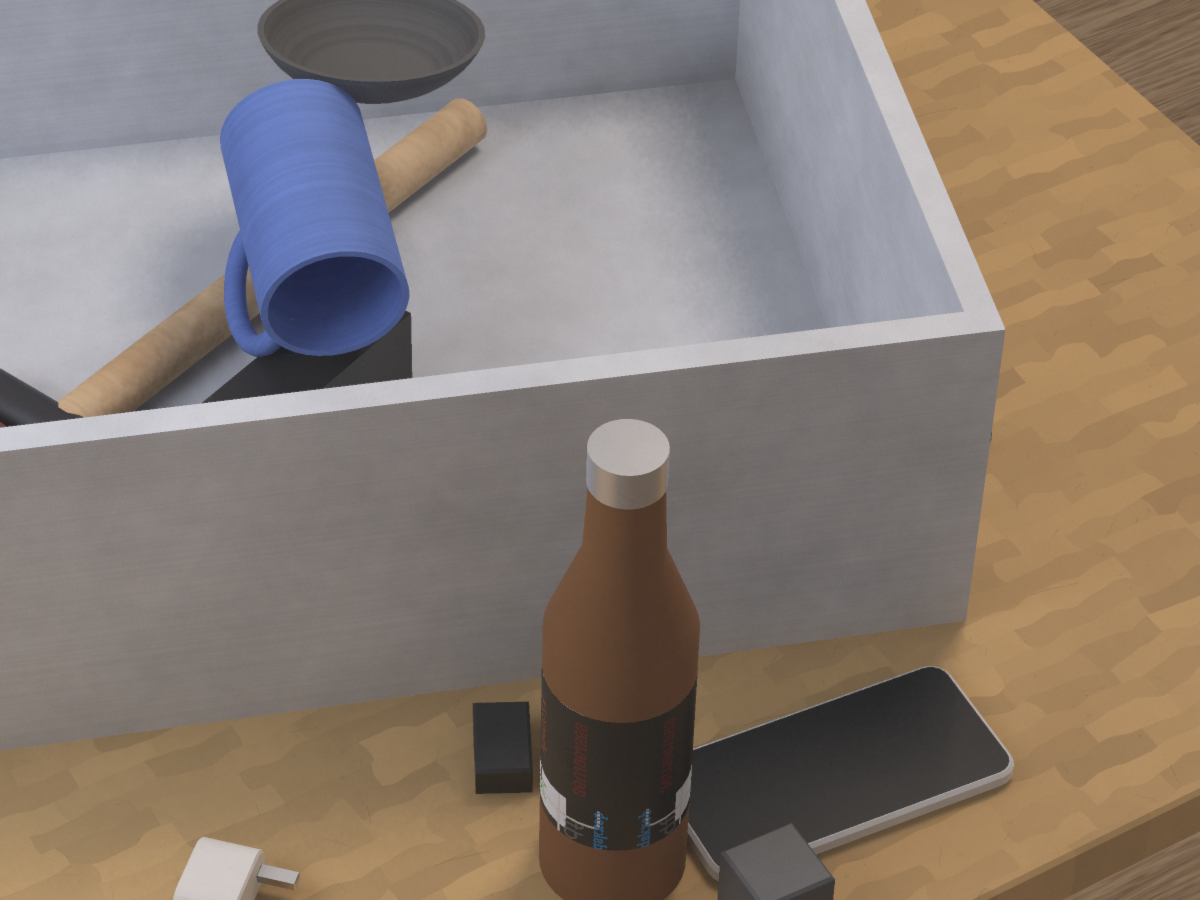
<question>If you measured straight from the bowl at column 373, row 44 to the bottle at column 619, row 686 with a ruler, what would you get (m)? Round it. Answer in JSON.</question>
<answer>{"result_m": 0.4}</answer>
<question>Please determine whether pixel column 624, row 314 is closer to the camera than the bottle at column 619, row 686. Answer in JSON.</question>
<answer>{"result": false}</answer>
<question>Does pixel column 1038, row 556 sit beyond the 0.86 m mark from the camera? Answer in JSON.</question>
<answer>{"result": true}</answer>
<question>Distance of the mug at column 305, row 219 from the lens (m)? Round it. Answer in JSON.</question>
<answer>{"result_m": 1.5}</answer>
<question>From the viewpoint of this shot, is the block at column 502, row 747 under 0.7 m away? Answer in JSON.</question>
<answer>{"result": false}</answer>
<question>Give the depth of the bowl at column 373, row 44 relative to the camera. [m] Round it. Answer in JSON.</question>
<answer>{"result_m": 1.7}</answer>
